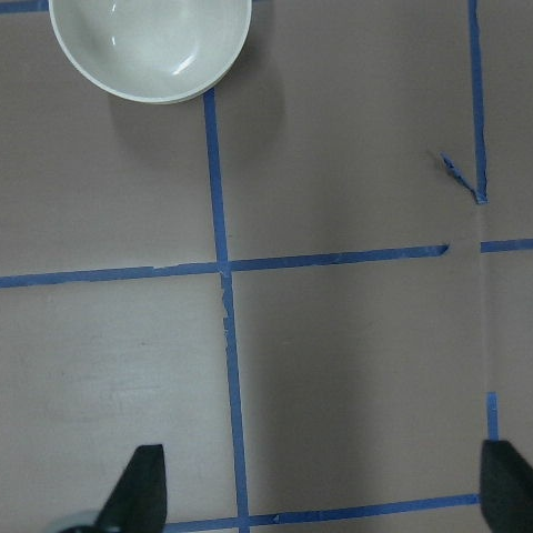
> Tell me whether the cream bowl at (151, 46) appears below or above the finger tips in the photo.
above
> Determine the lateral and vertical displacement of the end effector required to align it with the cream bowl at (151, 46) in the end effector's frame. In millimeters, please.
left by 124 mm / up by 215 mm
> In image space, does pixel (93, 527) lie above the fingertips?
no
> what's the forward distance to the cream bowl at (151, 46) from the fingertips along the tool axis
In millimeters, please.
306 mm
